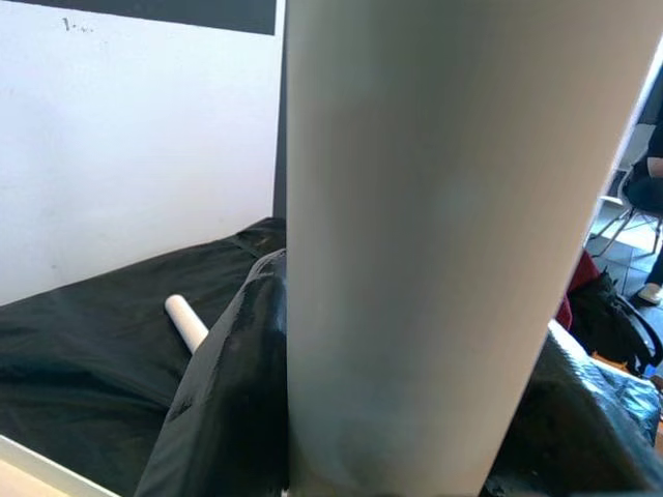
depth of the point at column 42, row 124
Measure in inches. 19.4 in
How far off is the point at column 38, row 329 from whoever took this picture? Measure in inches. 19.9 in
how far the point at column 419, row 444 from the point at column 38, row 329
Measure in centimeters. 58.6 cm
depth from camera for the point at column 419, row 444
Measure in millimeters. 55 mm
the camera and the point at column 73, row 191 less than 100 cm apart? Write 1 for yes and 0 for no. 1
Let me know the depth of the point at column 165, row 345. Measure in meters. 0.529 m
